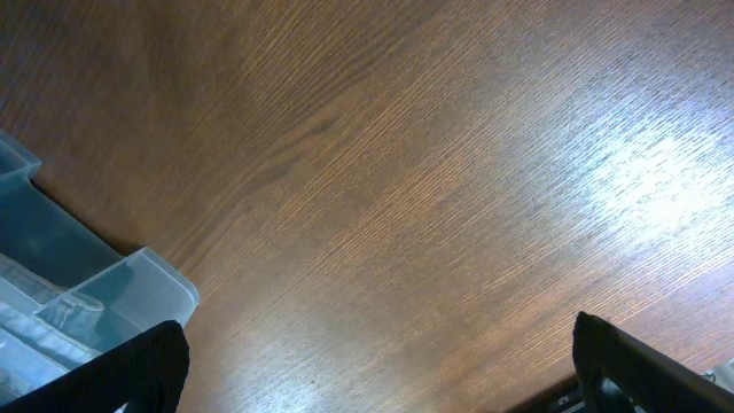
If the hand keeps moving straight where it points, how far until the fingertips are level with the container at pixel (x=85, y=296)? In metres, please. Still 0.145 m.
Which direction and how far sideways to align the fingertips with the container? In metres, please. 0.206 m to the left, approximately.
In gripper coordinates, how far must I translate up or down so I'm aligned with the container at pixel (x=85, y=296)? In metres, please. It's 0.103 m down in the gripper's frame.
